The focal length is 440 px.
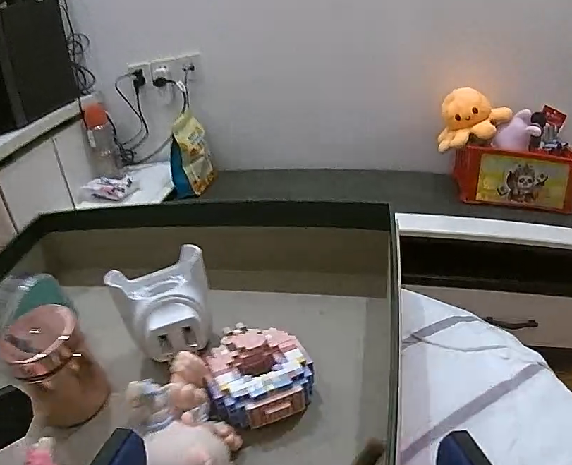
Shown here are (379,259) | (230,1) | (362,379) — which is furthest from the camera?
(230,1)

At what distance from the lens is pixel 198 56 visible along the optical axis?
1181 millimetres

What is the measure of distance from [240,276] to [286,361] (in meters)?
0.104

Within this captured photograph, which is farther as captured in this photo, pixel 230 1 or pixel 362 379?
pixel 230 1

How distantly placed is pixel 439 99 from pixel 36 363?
117.9 centimetres

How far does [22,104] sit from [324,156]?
87.7 cm

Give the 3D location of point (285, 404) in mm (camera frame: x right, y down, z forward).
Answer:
(0, 76, 181)

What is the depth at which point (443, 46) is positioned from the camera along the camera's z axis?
1.050 m

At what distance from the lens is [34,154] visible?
1007 mm

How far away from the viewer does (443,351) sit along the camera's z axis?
0.719 feet

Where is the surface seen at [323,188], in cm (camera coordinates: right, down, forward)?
(9.8, -11.8, 115.7)

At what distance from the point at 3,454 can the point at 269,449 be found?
11.9 cm

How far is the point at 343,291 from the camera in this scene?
0.889ft

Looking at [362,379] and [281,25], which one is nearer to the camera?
[362,379]

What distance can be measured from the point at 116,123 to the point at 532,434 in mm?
1394

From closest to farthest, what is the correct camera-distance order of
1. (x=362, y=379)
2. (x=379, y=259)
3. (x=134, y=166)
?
1. (x=362, y=379)
2. (x=379, y=259)
3. (x=134, y=166)

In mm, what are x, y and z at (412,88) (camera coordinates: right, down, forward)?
(342, -409, 1126)

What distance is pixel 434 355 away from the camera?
21.8 centimetres

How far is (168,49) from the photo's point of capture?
1.181m

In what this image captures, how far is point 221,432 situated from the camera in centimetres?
17.2

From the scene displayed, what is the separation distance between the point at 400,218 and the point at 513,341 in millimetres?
772

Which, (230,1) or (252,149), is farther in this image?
(252,149)

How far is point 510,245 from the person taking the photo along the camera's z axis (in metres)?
0.891
